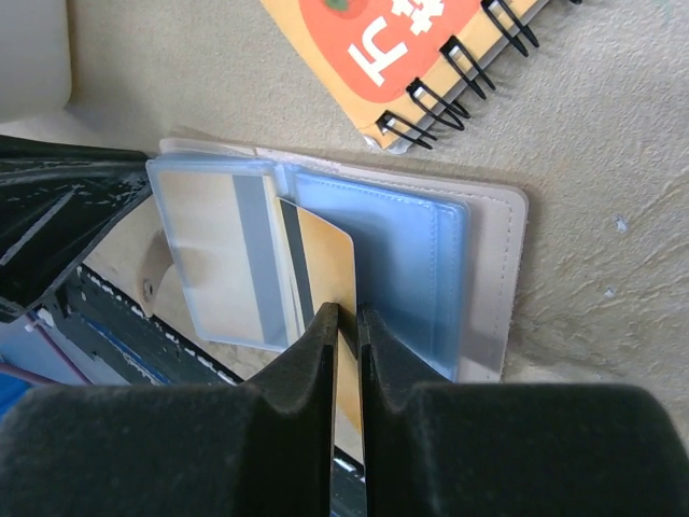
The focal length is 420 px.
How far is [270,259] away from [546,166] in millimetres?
112

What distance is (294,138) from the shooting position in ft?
0.49

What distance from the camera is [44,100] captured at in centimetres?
20.4

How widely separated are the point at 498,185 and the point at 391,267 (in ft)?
0.14

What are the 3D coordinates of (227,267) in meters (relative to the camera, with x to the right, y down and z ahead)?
(-0.056, 0.001, 0.191)

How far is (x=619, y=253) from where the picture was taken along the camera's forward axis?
107 mm

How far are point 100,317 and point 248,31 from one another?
0.992 feet

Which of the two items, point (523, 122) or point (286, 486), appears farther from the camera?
point (523, 122)

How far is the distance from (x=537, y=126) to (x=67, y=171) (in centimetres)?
16.9

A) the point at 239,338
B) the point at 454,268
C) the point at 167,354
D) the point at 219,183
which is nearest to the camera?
the point at 454,268

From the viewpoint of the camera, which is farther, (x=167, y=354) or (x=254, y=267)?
(x=167, y=354)

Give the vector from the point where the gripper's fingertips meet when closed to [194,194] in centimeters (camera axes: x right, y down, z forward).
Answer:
(-6.5, -4.5, 2.6)

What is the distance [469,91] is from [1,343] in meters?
0.81

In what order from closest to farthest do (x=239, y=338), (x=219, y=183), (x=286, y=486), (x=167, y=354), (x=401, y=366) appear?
(x=286, y=486)
(x=401, y=366)
(x=219, y=183)
(x=239, y=338)
(x=167, y=354)

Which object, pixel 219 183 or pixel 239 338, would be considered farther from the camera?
pixel 239 338

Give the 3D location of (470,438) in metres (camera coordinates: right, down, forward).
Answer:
(0.009, 0.013, 0.032)

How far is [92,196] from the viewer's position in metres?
0.18

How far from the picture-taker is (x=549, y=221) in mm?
113

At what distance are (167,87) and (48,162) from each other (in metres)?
0.05

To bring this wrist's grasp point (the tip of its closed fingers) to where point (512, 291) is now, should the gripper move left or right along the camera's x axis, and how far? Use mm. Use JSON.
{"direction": "right", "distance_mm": 50}

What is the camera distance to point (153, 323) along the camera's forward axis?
297 millimetres

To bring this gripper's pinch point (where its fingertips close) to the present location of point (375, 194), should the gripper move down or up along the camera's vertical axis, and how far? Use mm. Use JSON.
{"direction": "up", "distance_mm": 38}

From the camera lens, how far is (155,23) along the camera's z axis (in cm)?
16.2

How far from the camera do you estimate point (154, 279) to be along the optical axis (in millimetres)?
219

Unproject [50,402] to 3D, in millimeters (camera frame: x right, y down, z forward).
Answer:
(-24, 11, 34)

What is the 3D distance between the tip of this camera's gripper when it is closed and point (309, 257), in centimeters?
2.6

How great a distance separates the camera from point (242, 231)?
17.7 cm
